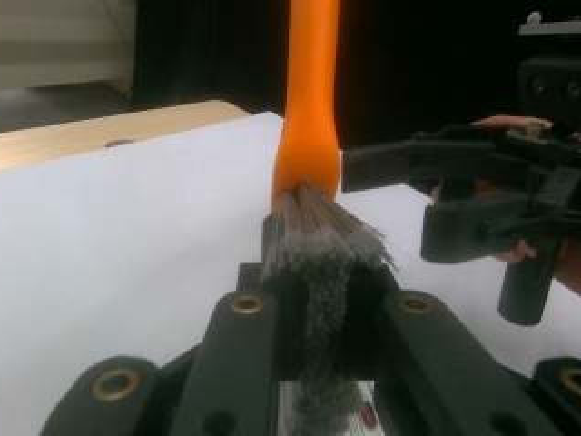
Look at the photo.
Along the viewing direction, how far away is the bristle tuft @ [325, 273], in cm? 7.9 centimeters
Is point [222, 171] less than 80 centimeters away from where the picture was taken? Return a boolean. true
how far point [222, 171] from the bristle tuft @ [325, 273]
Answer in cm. 37.0 centimeters
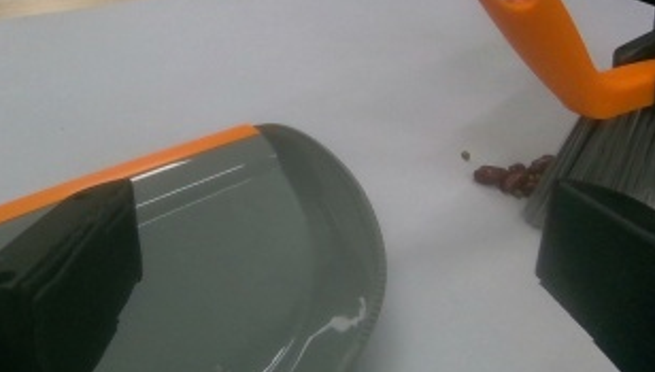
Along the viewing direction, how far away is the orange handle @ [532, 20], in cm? 18.2 centimeters
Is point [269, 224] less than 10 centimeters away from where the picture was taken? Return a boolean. false
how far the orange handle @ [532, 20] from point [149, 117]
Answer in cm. 19.5 centimeters
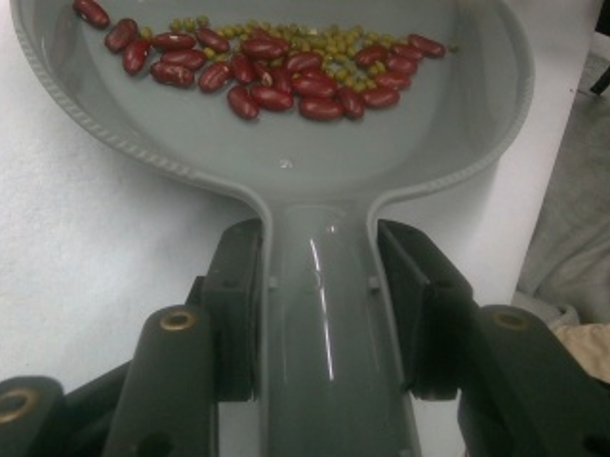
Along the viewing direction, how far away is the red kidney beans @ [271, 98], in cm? 14.6 centimeters
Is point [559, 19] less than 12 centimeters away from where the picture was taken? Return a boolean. false
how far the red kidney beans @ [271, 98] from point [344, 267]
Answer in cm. 8.1 centimeters
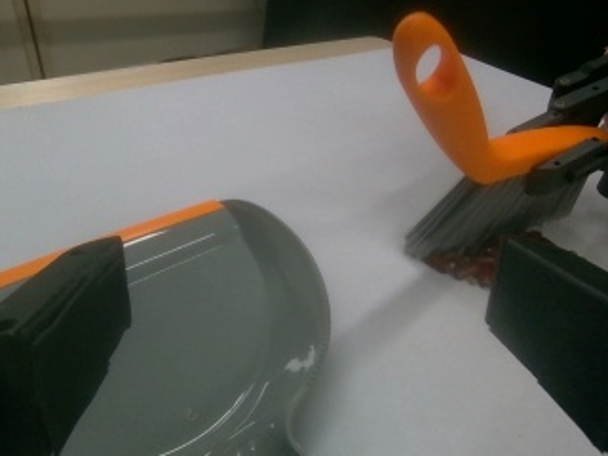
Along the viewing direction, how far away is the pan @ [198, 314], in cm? 19.8 centimeters
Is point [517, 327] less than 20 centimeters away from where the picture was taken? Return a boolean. true
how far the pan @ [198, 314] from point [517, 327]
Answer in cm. 15.0 centimeters
